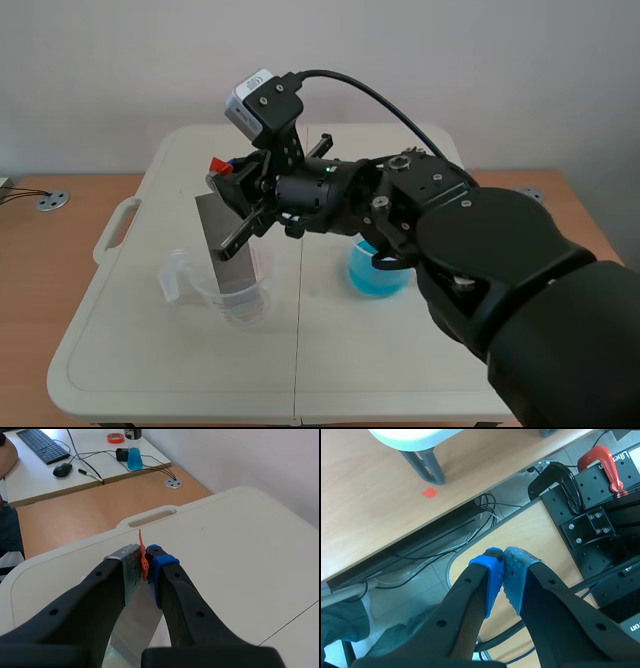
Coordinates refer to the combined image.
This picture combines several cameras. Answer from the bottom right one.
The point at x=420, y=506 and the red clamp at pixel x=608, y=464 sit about 37.1 cm from each other.
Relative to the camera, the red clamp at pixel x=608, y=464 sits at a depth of 41.4 cm.
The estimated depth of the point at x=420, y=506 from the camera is 45.5 cm.
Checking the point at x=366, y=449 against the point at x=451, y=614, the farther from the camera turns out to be the point at x=366, y=449.
